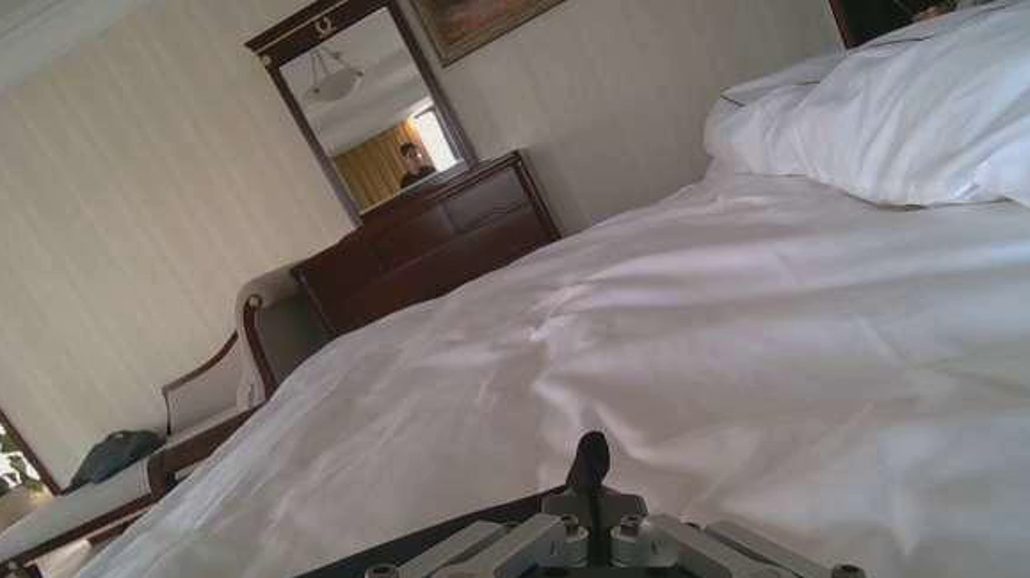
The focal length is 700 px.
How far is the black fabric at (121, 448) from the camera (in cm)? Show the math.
Physical size ≈ 42.9 cm
Edges: (73, 476), (151, 432)
Size in pixels = √((151 − 73)² + (476 − 432)²) = 90 px
Depth = focal length × physical size ÷ size in pixels = 700 × 42.9 ÷ 90 = 333.7 cm
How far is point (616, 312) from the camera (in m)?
0.71
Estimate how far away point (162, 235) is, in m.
3.57
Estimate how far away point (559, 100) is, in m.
3.35
